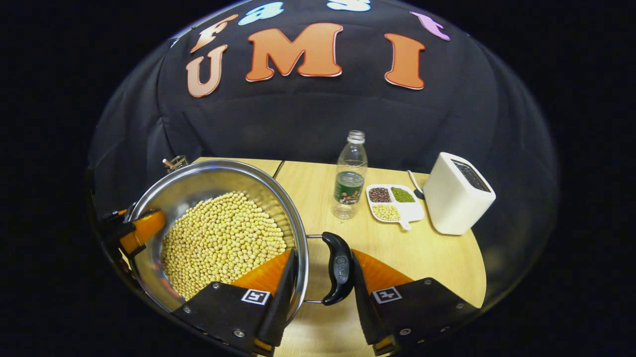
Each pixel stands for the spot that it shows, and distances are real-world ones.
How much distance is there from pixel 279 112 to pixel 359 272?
0.592 meters

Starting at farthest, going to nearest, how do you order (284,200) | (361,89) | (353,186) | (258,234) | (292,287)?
(361,89) → (353,186) → (258,234) → (284,200) → (292,287)

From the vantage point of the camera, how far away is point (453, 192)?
0.259m

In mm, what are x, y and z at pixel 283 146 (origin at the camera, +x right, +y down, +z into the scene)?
(-144, -167, 621)

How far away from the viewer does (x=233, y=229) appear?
0.170 meters

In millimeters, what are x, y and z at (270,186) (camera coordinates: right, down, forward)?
(-53, 5, 167)

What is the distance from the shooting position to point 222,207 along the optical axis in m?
0.193

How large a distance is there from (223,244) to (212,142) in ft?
2.226

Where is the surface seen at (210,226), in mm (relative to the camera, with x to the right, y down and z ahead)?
(-142, 66, 166)

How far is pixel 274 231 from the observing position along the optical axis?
0.571ft

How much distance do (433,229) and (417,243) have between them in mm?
79

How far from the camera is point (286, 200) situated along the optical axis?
14.8 centimetres

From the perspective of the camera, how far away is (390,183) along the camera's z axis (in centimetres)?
49.8

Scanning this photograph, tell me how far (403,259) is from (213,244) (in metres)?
0.332

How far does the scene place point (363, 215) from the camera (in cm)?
37.2

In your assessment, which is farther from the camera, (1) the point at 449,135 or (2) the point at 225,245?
(1) the point at 449,135

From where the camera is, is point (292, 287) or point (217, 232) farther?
point (217, 232)

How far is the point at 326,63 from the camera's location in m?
0.387

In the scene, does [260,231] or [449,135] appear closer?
[260,231]

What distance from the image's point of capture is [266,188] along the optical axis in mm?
175

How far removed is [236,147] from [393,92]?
0.692 m

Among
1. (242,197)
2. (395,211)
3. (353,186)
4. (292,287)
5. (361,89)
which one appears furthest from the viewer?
(361,89)

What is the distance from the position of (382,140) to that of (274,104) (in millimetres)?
440
